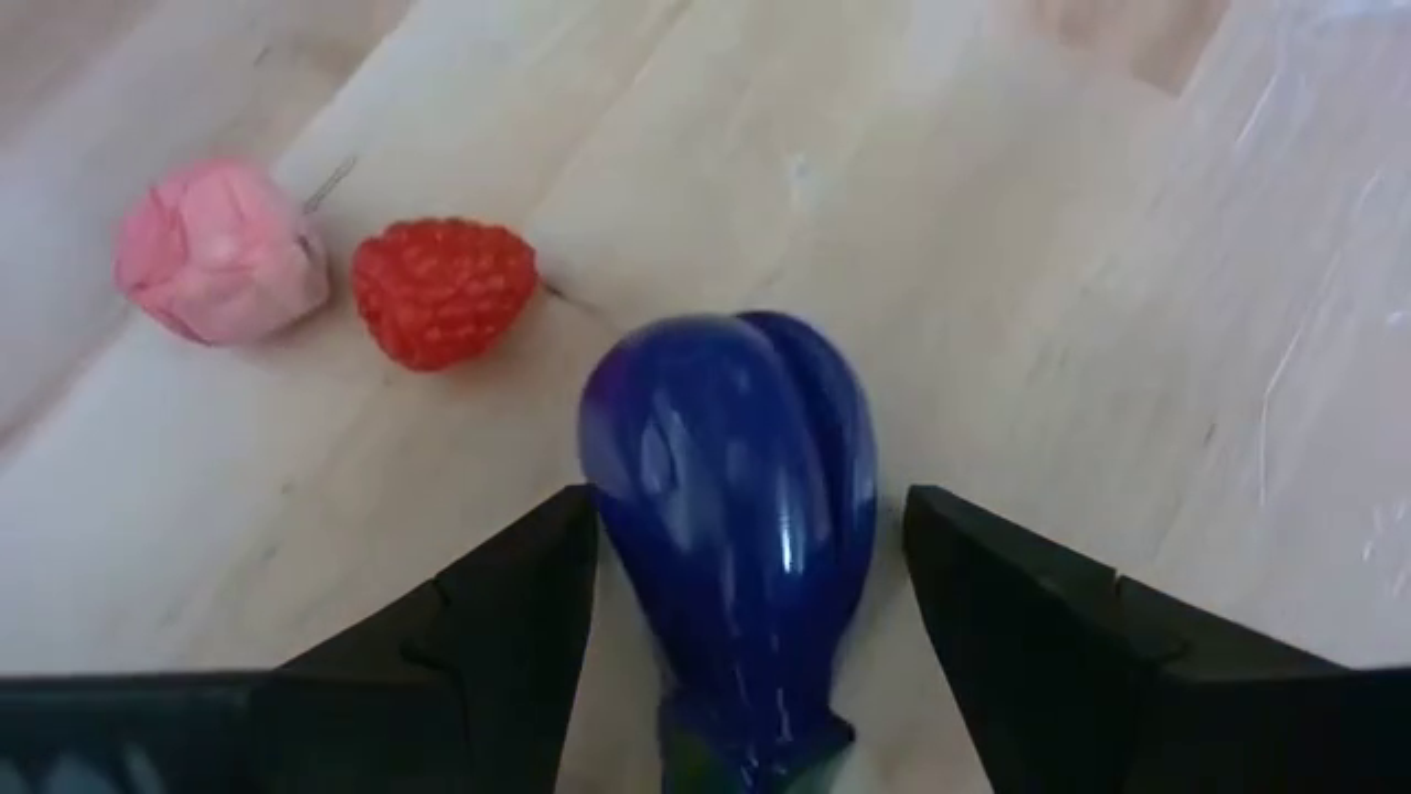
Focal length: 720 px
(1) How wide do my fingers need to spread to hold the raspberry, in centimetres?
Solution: About 2.5 centimetres.
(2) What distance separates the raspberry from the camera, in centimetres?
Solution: Maybe 10.5 centimetres.
